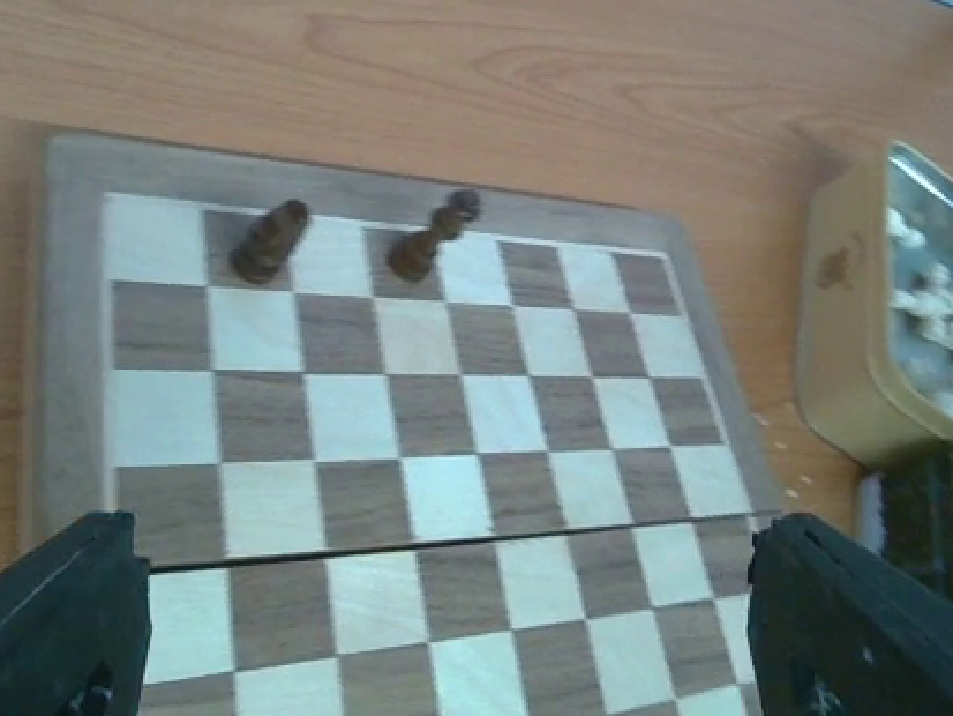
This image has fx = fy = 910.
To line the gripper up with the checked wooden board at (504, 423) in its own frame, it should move 2.0 cm right and 12.6 cm down.
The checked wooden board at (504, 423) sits 23.8 cm from the gripper's fingertips.
